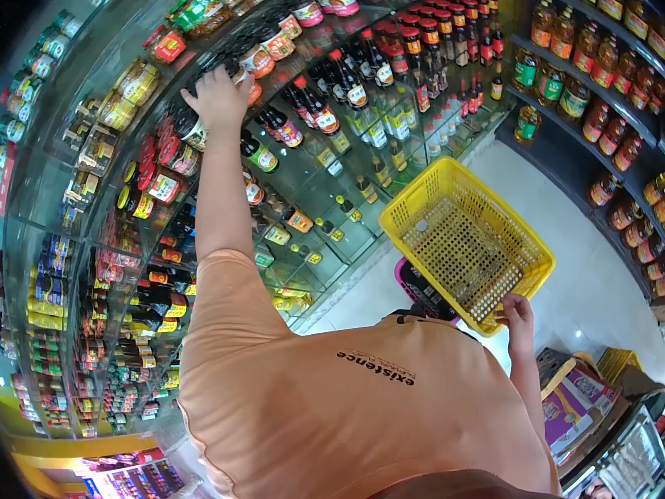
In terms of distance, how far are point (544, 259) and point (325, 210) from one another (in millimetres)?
1153

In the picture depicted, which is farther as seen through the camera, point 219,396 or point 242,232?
point 242,232

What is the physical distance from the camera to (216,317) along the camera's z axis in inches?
10.10

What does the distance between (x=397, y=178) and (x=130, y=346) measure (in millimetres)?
1739

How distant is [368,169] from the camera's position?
4.012 feet

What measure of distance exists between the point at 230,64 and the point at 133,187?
0.41 metres

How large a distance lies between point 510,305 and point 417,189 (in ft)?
1.89

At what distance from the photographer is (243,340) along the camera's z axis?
0.25 metres

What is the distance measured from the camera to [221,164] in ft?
1.22

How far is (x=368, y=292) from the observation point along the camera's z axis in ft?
5.92

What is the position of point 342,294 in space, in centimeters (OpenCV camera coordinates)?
(6.2, 29.1, 165.8)

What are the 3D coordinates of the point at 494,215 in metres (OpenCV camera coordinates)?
(0.596, -0.128, 0.800)

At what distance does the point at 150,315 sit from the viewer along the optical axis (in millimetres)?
795

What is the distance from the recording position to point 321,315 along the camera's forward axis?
5.562 feet

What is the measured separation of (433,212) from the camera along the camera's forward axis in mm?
1103

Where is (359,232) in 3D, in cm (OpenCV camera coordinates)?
(15.2, -9.7, 144.2)

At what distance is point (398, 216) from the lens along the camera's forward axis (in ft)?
3.09

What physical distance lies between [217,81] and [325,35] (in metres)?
0.40

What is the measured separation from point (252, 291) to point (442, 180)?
35.17 inches
